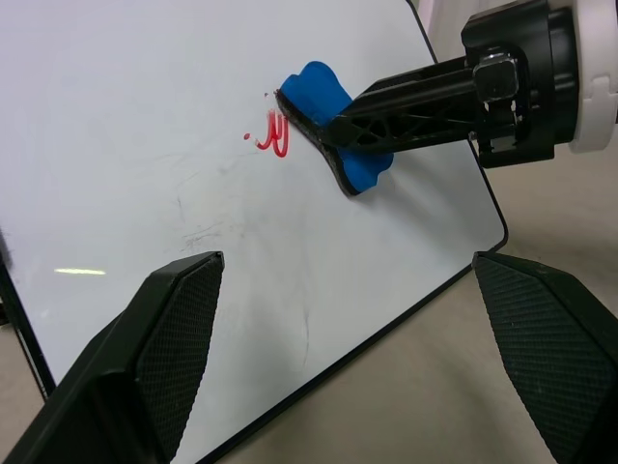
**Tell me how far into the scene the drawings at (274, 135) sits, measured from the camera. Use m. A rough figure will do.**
It's about 0.18 metres away.

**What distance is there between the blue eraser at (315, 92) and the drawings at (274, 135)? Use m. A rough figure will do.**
Approximately 0.03 metres.

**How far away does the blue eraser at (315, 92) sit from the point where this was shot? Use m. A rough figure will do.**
Estimated at 0.19 metres.

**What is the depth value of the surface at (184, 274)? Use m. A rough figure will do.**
Roughly 0.08 metres.

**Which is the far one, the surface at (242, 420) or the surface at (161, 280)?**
It's the surface at (242, 420).

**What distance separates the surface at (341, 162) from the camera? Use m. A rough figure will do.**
The surface at (341, 162) sits about 0.19 metres away.

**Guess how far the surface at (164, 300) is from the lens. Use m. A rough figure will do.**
About 0.07 metres from the camera.

